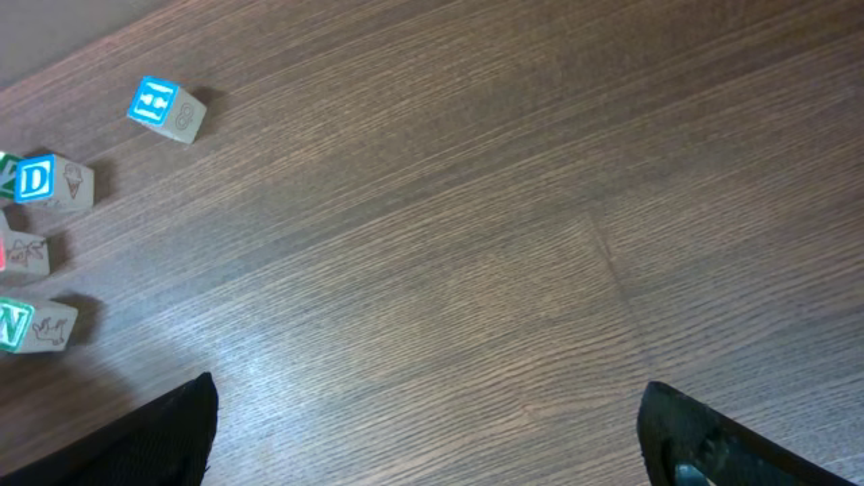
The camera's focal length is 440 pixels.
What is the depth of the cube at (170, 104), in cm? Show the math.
Physical span ≈ 3.3 cm
Opposite edges: (157, 132), (179, 87)
Span in the image = sqrt((179 - 157)^2 + (132 - 87)^2) = 50 px
Depth = focal length * physical span / span in the image = 440 * 3.3 / 50 = 29.0 cm
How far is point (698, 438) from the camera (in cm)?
7.4
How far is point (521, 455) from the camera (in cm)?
24.0
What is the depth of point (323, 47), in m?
0.313
